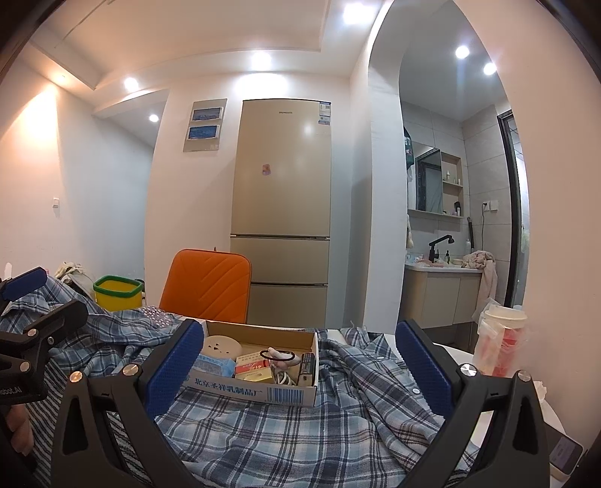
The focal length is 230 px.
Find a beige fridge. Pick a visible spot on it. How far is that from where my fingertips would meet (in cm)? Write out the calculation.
Where the fingertips would meet: at (302, 316), depth ≈ 12.9 cm
Beige fridge: at (280, 207), depth ≈ 117.2 cm
Ahead = object depth - fingertip depth = 117.2 - 12.9 = 104.3 cm
Right of the fingertips ≈ -10.1 cm
Down from the fingertips ≈ -27.1 cm
Distance = √(ahead² + right² + down²) = √(104.3² + (-10.1)² + (-27.1)²) = 108.2 cm
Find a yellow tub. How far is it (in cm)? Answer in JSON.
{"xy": [115, 294], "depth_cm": 41.8}
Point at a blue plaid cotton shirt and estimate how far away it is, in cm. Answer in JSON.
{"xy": [368, 429], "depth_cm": 20.8}
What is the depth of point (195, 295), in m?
0.672
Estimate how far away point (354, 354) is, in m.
0.370
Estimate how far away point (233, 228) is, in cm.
116.7
